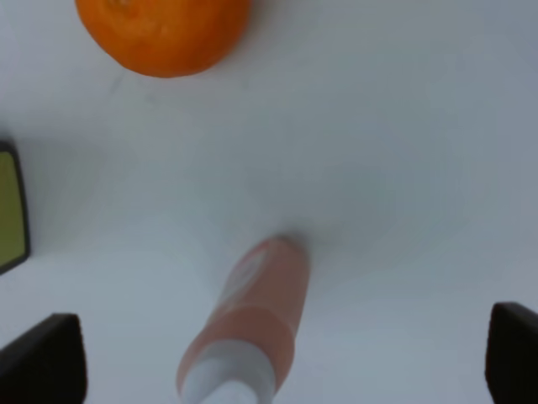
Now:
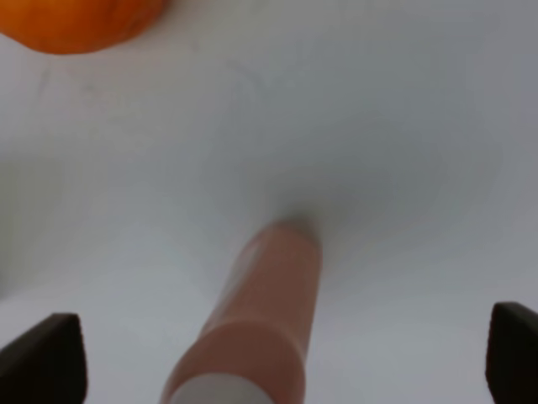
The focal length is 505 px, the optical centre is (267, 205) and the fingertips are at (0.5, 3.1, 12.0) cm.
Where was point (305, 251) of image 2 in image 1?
[297, 261]
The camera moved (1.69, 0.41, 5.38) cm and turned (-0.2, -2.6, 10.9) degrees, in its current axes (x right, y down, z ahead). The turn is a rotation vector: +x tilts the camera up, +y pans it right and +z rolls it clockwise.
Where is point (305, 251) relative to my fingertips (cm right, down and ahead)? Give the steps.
Match in image 1: (297, 261)
Lens distortion: small
Corrected for the turn = (297, 261) rotated by (0.2, 2.6, -10.9) degrees = (330, 251)
Disparity in x = 330 - 305 = 25 px
Pixels from centre = 330 - 267 = 63 px
Depth = (focal length × move right - pixels from centre × move ahead) / disparity = (505 × 1.69 - 63 × 5.38) / 25 = (853.45 - 338.94) / 25 = 514.51 / 25 = 20.6 cm
Right of the camera = (x - centre x) × depth / focal length = (305 - 267) × 20.6 / 505 = 1.6 cm
Down from the camera = (y - centre y) × depth / focal length = (251 - 205) × 20.6 / 505 = 1.9 cm
Offset = (right, down, depth) - fingertips = (1.6, 1.9, 20.6) - (0.5, 3.1, 12.0) = (1.1, -1.2, 8.6) cm
If I closed now, would that point be between the fingertips? no
